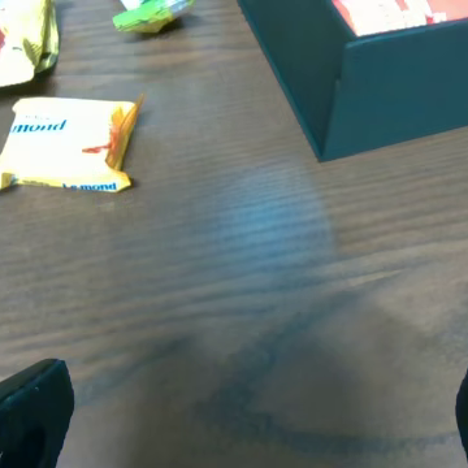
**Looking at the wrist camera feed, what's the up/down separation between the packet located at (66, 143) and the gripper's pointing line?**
19 mm up

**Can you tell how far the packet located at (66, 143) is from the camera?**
about 216 mm

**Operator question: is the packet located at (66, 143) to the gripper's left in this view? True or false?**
true

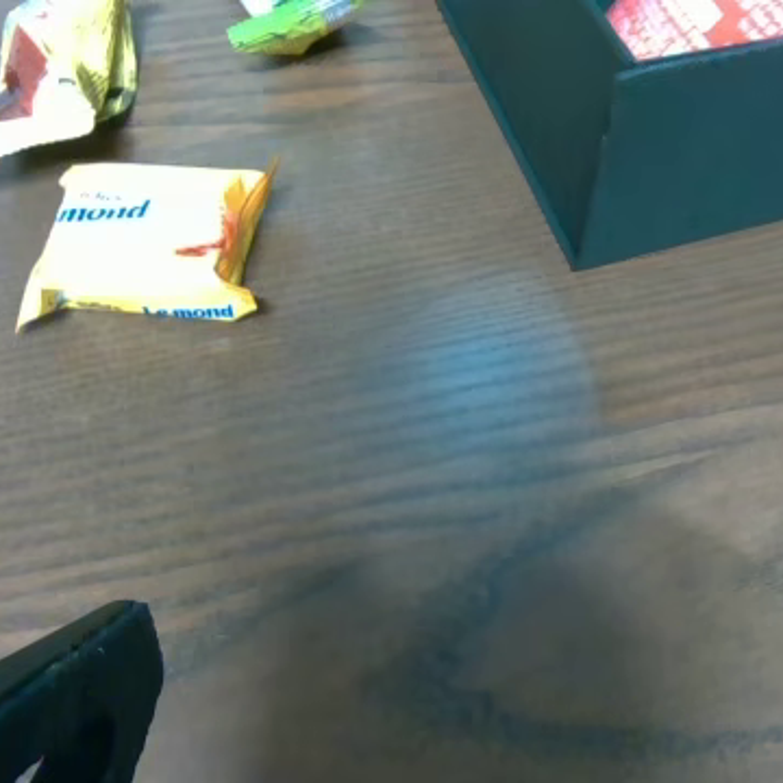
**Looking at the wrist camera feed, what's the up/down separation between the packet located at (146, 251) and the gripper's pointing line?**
17 mm up

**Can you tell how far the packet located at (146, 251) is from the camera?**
about 214 mm

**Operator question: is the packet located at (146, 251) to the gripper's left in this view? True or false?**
true

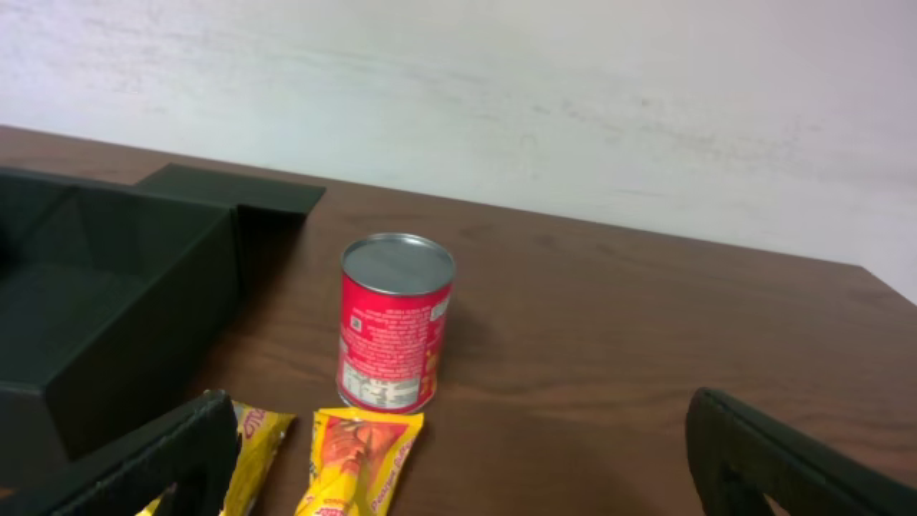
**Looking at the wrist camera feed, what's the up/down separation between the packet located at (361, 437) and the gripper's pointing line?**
120 mm down

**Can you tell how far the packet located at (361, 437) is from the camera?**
about 247 mm

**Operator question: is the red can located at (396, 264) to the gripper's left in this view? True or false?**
true

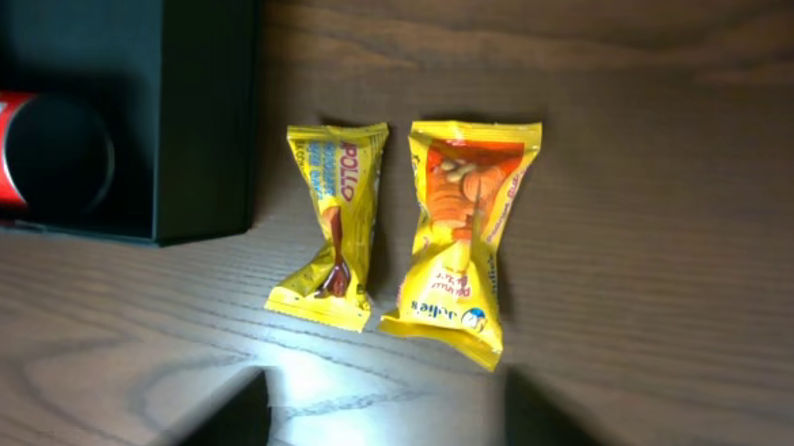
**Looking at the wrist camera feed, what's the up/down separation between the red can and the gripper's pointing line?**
11 mm up

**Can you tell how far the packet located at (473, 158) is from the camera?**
about 213 mm

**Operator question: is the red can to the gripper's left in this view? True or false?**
true

